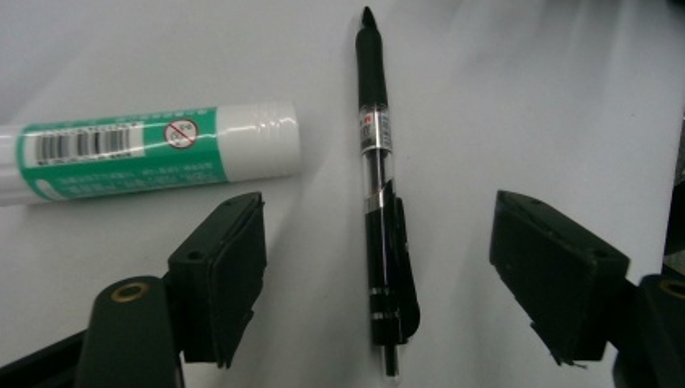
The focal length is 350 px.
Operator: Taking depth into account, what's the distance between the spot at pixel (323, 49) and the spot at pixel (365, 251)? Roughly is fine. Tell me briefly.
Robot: Looks like 91 mm.
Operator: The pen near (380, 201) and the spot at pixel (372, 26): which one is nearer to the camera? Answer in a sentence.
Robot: The closer one is the pen near (380, 201).
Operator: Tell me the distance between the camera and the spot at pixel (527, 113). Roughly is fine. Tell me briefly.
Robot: 152 mm or so.
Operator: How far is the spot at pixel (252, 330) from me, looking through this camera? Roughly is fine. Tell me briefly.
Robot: Close to 112 mm.
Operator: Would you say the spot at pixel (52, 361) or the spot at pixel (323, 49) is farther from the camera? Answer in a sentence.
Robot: The spot at pixel (323, 49) is deeper.
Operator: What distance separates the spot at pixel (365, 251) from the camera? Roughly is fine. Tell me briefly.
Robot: Approximately 124 mm.
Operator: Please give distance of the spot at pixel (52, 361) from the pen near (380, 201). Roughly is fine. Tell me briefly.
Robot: Roughly 93 mm in a straight line.
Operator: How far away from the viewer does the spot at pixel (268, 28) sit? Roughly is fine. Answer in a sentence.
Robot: It's about 155 mm away.
